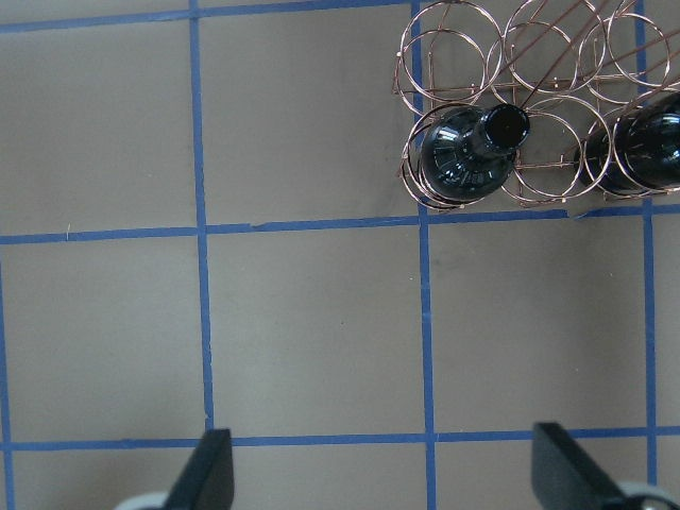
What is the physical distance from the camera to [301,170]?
53.8 cm

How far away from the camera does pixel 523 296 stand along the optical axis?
1.742 feet

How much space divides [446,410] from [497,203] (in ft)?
0.76

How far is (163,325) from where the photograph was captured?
54.9cm

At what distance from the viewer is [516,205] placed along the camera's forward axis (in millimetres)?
528

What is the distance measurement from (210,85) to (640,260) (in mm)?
502

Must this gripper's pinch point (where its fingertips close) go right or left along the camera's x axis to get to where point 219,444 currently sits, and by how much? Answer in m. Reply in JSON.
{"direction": "left", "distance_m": 0.045}

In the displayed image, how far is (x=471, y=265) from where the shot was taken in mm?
533

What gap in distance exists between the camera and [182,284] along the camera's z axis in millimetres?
547

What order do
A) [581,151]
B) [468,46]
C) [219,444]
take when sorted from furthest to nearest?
1. [468,46]
2. [581,151]
3. [219,444]

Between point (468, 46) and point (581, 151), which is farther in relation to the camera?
point (468, 46)

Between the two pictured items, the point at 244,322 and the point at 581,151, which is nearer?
the point at 581,151

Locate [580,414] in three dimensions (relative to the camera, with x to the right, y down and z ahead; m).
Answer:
(0.254, 0.177, 0.532)

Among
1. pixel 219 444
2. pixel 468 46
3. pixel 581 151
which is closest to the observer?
pixel 219 444

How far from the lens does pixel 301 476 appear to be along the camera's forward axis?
548mm

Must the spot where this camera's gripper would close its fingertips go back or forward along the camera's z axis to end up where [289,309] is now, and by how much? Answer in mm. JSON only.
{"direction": "forward", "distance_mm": 383}

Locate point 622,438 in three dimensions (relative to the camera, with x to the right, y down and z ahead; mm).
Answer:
(299, 202, 530)

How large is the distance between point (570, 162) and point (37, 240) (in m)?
0.59

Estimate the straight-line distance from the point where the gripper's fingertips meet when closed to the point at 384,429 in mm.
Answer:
407

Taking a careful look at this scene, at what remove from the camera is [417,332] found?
537 mm

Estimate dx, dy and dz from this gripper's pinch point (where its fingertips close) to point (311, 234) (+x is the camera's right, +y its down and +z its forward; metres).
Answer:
(-0.049, -0.079, 0.380)

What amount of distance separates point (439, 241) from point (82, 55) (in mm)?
446

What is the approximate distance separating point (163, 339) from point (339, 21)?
1.314 ft

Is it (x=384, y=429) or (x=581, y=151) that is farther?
(x=384, y=429)

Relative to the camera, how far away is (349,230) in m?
0.54

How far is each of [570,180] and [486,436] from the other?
0.29 metres

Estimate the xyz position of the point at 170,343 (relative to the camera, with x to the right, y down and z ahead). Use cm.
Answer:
(-19.7, 10.3, 55.0)
